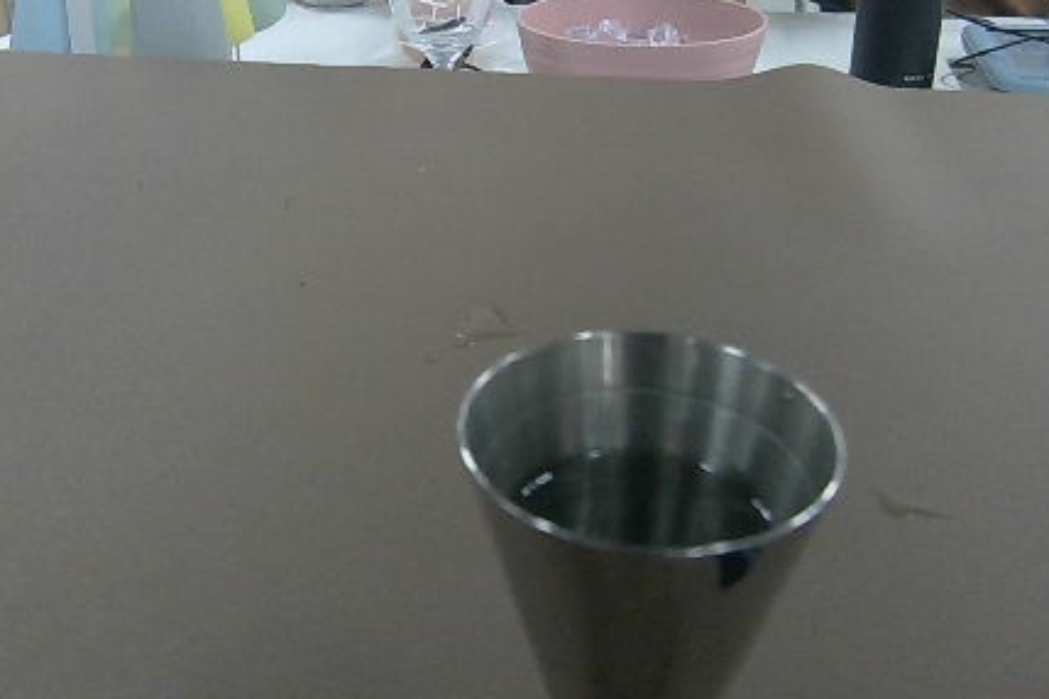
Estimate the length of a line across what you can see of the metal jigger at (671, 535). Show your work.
True size ~ 4.2 cm
Opposite edges: (515, 592), (843, 473)
Size in pixels = sqrt((843 - 515)**2 + (592 - 473)**2) = 349 px
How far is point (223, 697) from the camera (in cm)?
25.1
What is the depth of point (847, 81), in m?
0.68
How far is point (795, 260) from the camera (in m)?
0.46
